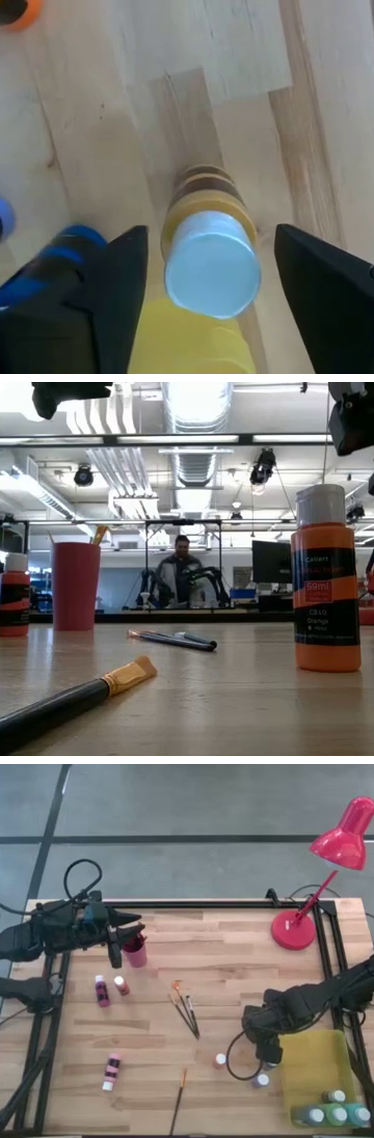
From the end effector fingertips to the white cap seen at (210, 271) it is 2 cm.
